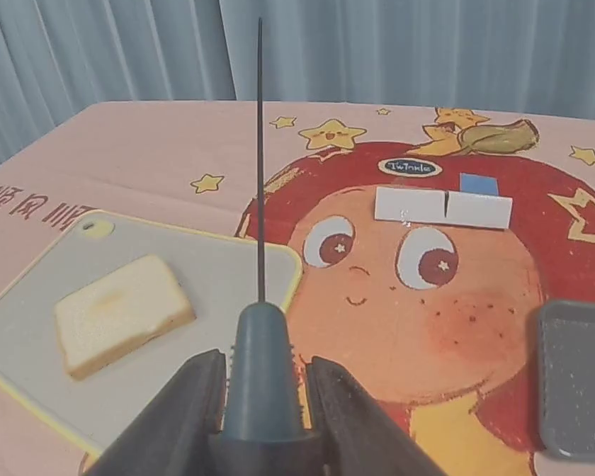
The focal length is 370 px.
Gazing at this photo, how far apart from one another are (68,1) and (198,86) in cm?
62.6

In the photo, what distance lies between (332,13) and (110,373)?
96.4cm

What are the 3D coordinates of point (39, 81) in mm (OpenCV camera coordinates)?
(-1166, -668, 1318)

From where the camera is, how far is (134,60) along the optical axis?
3.616 feet

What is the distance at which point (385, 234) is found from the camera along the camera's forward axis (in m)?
0.308

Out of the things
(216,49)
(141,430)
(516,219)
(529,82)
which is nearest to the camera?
(141,430)

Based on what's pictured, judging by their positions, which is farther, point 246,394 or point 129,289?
point 129,289

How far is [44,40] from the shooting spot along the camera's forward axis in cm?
114.6

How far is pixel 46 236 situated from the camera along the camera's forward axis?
34.9 centimetres

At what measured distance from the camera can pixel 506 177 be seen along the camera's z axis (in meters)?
0.347

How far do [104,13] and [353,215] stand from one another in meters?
1.222

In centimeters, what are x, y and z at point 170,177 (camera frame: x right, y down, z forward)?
(-14.9, -6.8, 41.0)

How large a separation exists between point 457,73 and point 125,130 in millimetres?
805

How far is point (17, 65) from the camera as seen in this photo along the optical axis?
1295mm

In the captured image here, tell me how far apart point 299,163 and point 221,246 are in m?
0.146

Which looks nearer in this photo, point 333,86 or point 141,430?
point 141,430

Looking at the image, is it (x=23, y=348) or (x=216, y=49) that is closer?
(x=23, y=348)

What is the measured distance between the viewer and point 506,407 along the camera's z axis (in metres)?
0.194

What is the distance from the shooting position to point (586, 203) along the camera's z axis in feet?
0.993

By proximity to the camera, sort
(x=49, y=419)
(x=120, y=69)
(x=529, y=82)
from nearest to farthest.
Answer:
(x=49, y=419) → (x=529, y=82) → (x=120, y=69)

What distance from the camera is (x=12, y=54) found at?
49.25 inches

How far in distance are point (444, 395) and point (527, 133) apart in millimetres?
354

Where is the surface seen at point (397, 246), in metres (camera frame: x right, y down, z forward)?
(0.081, 0.008, 0.297)
